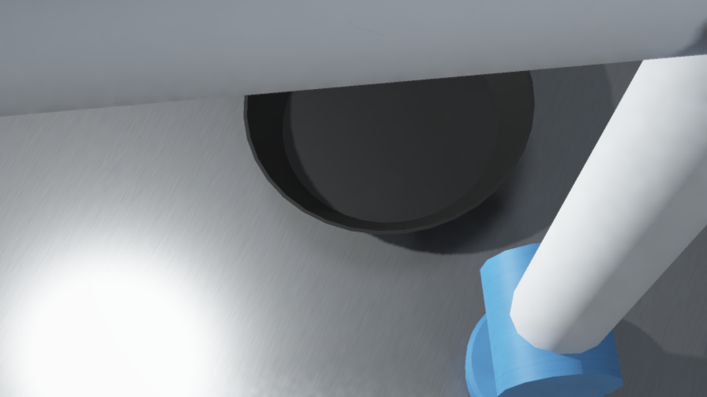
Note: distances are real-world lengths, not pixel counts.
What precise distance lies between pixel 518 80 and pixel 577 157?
81 millimetres

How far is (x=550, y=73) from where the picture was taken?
0.913 meters

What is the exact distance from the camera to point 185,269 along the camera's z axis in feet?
2.836

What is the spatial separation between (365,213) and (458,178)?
0.083 meters

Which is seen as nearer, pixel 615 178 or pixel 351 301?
pixel 615 178

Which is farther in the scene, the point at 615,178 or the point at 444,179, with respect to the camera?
the point at 444,179

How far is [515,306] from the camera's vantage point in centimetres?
65.4

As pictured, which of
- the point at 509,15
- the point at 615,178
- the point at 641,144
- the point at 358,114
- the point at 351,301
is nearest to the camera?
the point at 509,15

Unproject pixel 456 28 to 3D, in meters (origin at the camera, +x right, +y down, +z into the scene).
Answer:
(0.032, -0.053, 0.327)

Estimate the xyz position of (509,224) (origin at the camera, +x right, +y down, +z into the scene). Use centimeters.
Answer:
(12.8, 2.1, 85.9)

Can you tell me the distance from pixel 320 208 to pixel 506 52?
20.84 inches

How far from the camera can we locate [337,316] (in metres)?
0.838

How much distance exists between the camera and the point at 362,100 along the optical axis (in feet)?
2.991

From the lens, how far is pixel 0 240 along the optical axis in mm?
888

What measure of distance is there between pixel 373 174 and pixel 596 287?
363mm

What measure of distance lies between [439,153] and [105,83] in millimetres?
554

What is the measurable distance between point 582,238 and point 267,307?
0.384 meters

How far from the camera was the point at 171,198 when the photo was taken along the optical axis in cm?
89.2

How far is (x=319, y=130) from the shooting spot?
90.3 centimetres

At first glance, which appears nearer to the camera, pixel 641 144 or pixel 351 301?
pixel 641 144

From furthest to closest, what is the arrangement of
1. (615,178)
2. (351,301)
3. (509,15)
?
(351,301)
(615,178)
(509,15)

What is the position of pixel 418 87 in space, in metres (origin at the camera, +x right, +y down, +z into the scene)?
(0.057, -0.097, 0.913)

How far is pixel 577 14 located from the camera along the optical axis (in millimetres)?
321
